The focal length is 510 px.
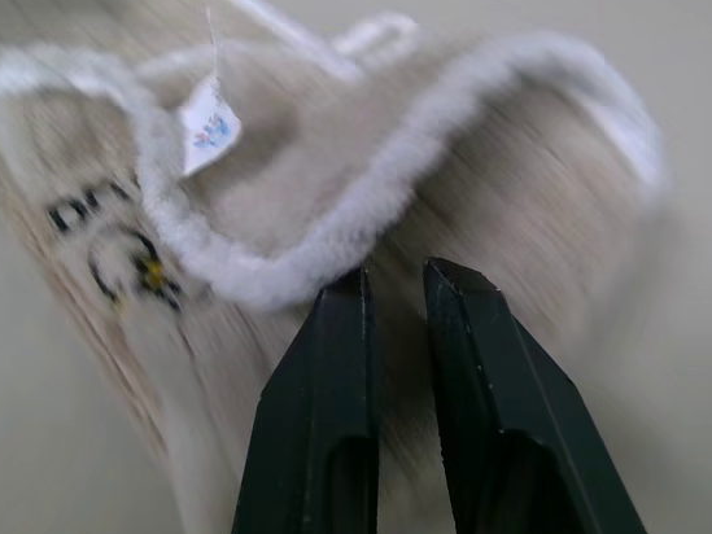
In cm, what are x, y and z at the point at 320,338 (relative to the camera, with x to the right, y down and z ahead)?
(-0.5, 1.0, 7.0)

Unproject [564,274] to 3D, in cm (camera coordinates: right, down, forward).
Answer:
(4.2, 0.1, 10.2)

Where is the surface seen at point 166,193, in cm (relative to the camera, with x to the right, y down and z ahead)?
(-4.1, -1.6, 11.1)

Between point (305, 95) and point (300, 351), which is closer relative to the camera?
point (300, 351)

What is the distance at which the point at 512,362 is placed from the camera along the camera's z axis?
6.6 cm

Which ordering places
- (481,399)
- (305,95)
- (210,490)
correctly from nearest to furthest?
1. (481,399)
2. (210,490)
3. (305,95)

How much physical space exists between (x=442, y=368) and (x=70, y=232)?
0.09m

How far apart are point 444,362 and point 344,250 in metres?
0.03

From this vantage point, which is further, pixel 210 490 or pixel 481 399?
pixel 210 490

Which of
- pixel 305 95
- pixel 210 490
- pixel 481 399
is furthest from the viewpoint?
pixel 305 95

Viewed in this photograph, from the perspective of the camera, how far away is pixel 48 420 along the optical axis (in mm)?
112

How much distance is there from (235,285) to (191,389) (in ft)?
0.07

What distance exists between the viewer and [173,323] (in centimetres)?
10.4

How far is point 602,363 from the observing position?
0.11 meters

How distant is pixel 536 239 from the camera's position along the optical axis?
0.10 m

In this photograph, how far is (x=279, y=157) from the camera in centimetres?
11.1

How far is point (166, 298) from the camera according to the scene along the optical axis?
0.349ft

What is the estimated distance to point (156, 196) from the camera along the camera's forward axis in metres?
0.11

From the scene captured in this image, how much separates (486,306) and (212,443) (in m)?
0.06

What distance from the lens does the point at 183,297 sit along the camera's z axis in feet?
0.34

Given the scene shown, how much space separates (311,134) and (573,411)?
7.8 cm
